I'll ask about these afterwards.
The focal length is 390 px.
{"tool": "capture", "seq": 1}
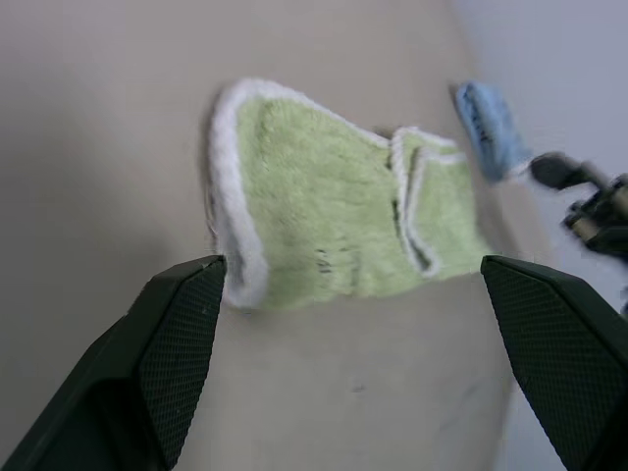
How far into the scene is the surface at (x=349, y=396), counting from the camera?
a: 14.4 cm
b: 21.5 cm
b
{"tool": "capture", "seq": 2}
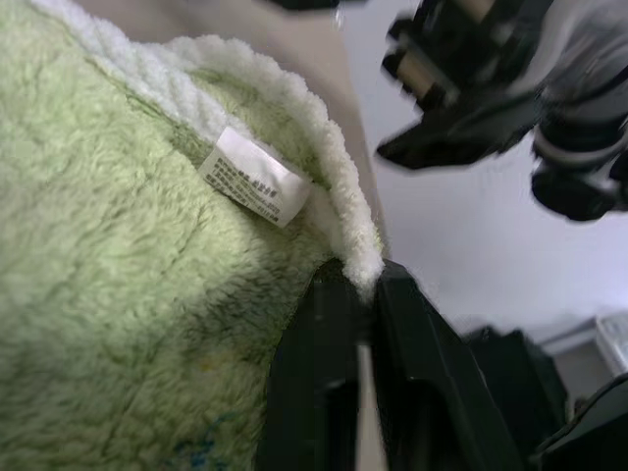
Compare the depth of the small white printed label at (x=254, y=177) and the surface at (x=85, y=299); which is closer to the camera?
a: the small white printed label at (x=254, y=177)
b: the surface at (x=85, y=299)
b
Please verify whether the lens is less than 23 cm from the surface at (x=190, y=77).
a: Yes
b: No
a
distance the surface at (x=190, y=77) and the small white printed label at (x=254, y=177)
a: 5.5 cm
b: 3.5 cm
b
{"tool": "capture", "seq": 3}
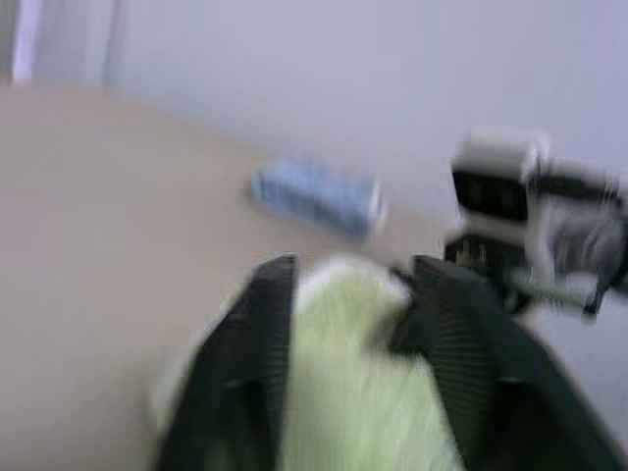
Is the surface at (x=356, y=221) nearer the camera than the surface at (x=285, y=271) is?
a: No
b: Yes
a
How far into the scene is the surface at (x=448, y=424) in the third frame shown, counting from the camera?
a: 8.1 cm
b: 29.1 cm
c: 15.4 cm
a
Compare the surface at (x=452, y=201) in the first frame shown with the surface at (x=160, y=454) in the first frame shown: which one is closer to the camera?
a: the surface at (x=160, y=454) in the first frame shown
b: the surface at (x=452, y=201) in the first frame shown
a
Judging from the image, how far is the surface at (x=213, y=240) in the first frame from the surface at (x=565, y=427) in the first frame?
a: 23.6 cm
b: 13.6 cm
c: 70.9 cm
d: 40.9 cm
b
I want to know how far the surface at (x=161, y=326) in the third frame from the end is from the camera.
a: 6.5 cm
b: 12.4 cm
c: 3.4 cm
a
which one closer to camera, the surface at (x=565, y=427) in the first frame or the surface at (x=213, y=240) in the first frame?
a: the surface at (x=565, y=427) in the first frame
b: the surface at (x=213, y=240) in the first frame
a
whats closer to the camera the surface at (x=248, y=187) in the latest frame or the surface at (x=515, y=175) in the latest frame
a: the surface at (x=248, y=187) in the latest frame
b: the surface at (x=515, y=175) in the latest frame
b
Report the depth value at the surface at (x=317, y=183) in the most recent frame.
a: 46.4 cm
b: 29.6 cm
a
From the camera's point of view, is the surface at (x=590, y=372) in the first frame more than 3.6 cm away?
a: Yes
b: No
a
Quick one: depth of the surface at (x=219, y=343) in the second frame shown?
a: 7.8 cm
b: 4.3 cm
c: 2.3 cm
a
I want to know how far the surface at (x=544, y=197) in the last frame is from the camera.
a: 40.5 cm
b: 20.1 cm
b
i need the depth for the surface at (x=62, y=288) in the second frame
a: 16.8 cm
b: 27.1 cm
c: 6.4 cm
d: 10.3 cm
c
